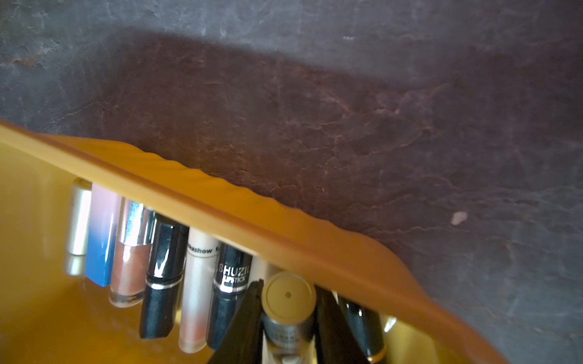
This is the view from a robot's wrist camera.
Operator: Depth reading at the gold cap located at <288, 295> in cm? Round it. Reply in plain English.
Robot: It's roughly 7 cm from the lens.
